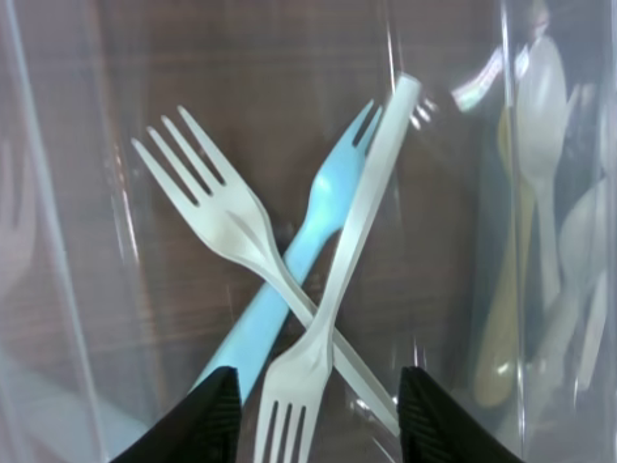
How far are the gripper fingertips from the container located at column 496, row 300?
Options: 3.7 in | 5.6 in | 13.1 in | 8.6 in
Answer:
5.6 in
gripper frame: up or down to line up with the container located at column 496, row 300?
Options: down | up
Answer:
down
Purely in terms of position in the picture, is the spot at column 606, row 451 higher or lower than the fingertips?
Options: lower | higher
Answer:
lower
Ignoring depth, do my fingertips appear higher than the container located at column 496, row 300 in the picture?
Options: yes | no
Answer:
no
